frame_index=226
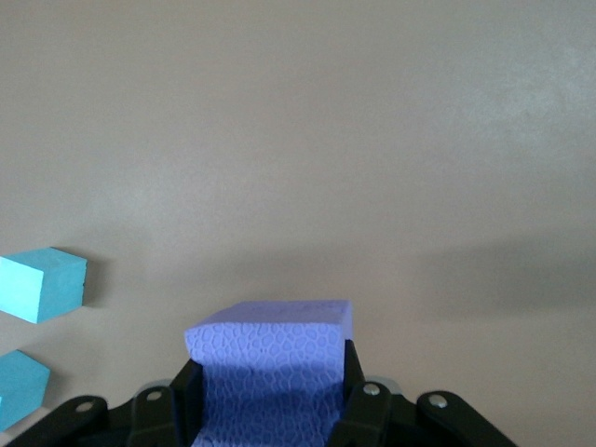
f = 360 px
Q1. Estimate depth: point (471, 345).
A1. 13.2in

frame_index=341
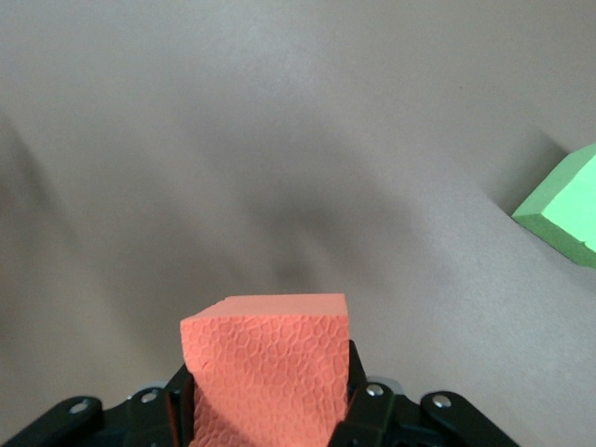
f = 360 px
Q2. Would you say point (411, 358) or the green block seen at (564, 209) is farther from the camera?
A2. point (411, 358)

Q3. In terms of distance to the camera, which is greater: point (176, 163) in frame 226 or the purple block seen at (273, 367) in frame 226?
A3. point (176, 163) in frame 226

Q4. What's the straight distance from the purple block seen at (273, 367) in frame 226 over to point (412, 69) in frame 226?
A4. 11.6in

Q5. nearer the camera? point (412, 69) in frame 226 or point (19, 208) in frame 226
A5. point (412, 69) in frame 226

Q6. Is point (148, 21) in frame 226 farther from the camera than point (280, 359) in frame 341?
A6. yes

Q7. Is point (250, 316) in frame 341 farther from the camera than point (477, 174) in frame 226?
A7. no

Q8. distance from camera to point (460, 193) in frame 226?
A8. 12.8in

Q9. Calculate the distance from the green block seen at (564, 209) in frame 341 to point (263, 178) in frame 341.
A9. 8.8in

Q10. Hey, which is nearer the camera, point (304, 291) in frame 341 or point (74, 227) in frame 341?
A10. point (304, 291) in frame 341

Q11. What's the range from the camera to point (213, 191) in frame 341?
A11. 13.3in

